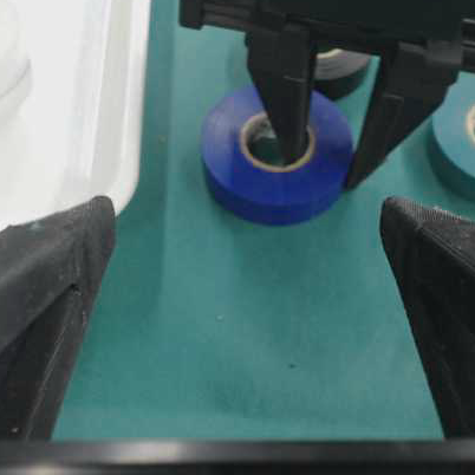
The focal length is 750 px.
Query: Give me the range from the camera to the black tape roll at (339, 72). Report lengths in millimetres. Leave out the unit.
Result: 389
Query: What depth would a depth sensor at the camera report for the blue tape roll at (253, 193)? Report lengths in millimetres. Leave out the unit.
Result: 345
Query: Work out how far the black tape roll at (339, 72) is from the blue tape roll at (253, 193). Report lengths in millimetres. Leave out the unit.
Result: 89
